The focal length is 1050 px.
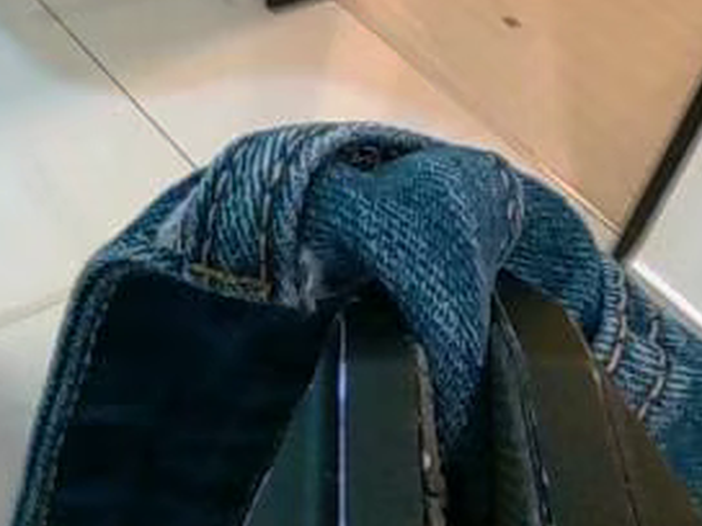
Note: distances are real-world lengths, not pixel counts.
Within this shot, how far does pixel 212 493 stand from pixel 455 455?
4.9cm

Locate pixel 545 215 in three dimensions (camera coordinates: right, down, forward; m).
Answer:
(0.023, -0.006, 0.123)

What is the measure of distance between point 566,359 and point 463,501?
0.046ft

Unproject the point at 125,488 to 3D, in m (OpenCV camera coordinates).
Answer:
(-0.026, 0.026, 0.125)

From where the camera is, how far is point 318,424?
0.261 feet

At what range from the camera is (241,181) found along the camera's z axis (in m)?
0.10

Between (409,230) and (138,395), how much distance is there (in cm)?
4.3

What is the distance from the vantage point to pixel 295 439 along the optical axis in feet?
0.26

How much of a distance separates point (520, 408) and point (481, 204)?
0.02 m

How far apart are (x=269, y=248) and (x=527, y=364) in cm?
3.0

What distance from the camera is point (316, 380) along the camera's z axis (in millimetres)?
84

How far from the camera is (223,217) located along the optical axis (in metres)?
0.11

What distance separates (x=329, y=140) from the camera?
10.5cm

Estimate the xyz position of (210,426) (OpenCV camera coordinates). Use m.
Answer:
(-0.016, 0.018, 0.121)

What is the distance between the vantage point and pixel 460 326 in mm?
87

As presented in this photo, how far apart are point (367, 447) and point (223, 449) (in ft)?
0.16

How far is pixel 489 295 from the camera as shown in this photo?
92 millimetres

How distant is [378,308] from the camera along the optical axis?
0.09 metres
